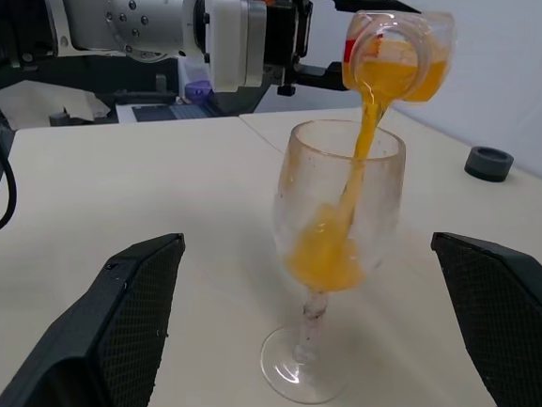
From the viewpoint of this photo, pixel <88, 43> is 27 centimeters away.
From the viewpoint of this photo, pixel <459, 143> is 74 centimeters away.
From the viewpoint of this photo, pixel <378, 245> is 20 centimeters away.
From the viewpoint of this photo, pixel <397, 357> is 28 centimeters away.
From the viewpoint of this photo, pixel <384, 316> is 32 centimeters away.
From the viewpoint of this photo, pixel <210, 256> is 37 centimeters away.
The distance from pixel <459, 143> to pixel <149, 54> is 66 centimeters.
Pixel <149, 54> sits 27 centimeters from the camera.
